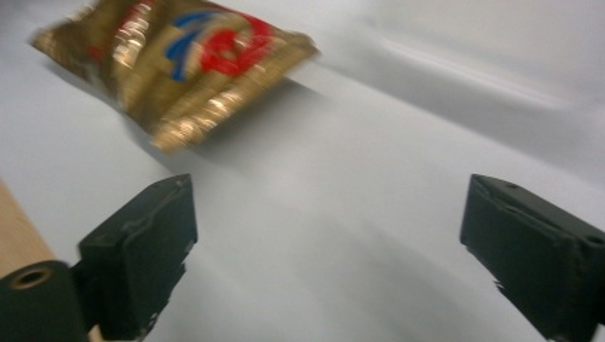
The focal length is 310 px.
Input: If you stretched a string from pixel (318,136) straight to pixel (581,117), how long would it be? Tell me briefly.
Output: Approximately 133 mm.
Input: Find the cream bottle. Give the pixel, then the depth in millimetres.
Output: I don't see a cream bottle.
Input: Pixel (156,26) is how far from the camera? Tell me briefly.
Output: Estimated at 166 mm.
